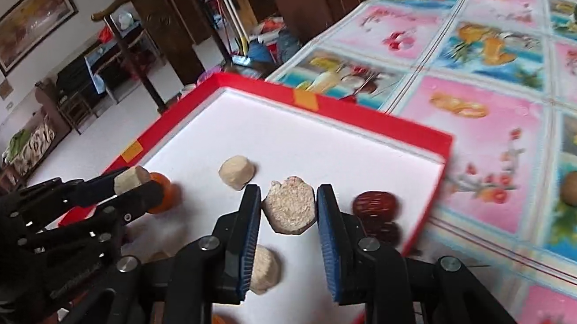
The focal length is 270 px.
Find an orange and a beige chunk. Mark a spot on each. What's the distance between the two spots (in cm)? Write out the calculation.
Orange: pixel (173, 193), depth ≈ 21.1 cm
Beige chunk: pixel (236, 171), depth ≈ 19.7 cm
Offset in the image plane ≈ 6.4 cm
Depth offset = 21.1 - 19.7 = 1.4 cm
Distance = √(offset in the image plane² + depth offset²) = √(6.4² + 1.4²) = 6.6 cm
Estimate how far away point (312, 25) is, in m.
1.560
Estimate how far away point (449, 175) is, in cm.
15.8
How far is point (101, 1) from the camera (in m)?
3.551
